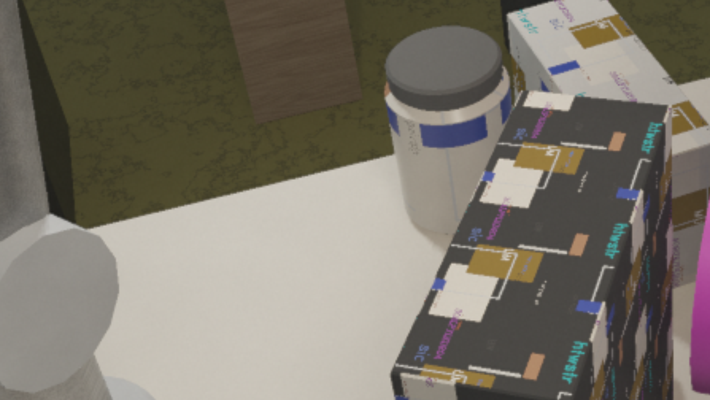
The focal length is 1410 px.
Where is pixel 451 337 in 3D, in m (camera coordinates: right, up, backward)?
(0.033, -0.046, -0.470)

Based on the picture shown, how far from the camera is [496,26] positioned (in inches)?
105.94

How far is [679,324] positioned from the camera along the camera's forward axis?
0.768m

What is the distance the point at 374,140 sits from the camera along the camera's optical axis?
8.123ft

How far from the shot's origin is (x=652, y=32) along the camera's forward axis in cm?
259.8

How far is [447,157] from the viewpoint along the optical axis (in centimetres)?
80.7

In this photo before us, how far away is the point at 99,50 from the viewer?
283.4 centimetres

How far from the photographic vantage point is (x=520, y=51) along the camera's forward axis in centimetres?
84.7

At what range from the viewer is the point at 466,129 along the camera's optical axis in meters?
0.795
